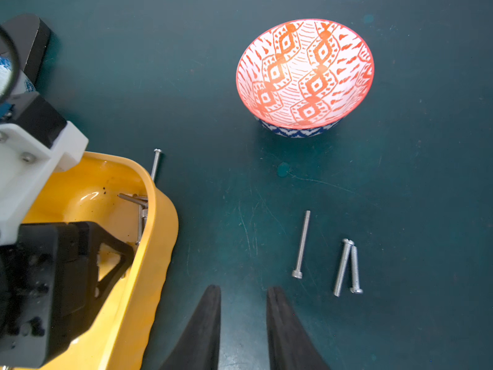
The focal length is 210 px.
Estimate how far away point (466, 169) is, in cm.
18.7
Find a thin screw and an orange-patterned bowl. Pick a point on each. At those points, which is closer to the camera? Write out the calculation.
Thin screw: at (297, 274), depth ≈ 17.8 cm
Orange-patterned bowl: at (305, 71), depth ≈ 23.4 cm
Comparison: 17.8 < 23.4
Closer to the camera: thin screw
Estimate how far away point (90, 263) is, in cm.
12.9
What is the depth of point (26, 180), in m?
0.125
